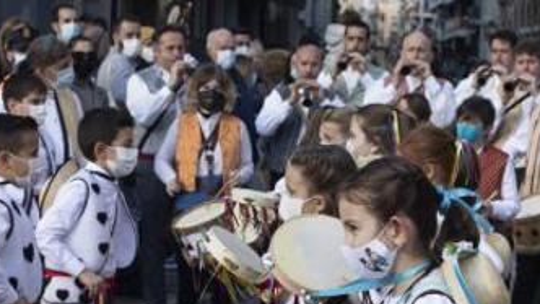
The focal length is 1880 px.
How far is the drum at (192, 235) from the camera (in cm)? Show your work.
Edges: (225, 200), (181, 254)
Physical size ≈ 32.4 cm
Size in the image = √((225 − 181)² + (254 − 200)²) = 70 px
Depth = focal length × physical size ÷ size in the image = 1880 × 32.4 ÷ 70 = 870.2 cm
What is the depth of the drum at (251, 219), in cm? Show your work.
Edges: (254, 189), (255, 249)
Physical size ≈ 27.5 cm
Size in the image = √((255 − 254)² + (249 − 189)²) = 60 px
Depth = focal length × physical size ÷ size in the image = 1880 × 27.5 ÷ 60 = 861.7 cm
